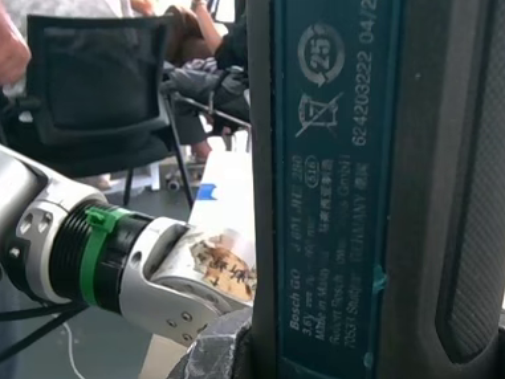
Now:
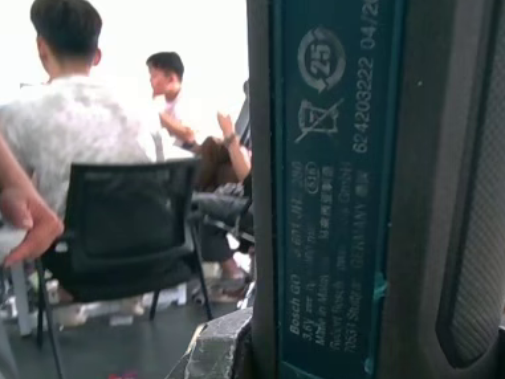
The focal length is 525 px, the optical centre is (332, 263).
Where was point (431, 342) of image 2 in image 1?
on the gripper
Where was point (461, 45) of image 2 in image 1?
on the gripper
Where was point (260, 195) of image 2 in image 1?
on the gripper
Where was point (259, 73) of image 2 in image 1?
on the gripper
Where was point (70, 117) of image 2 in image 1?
out of view
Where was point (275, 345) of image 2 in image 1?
on the gripper
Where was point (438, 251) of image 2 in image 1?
on the gripper
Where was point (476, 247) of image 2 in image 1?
on the gripper
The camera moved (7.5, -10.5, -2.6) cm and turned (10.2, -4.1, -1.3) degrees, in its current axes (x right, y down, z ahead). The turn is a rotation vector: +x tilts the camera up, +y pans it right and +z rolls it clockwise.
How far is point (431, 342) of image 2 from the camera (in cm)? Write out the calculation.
In image 1: it moves with the camera, so can't triangulate
Depth ≈ 6.5 cm
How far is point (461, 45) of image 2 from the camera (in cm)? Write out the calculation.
In image 1: it moves with the camera, so can't triangulate
Depth ≈ 5.5 cm
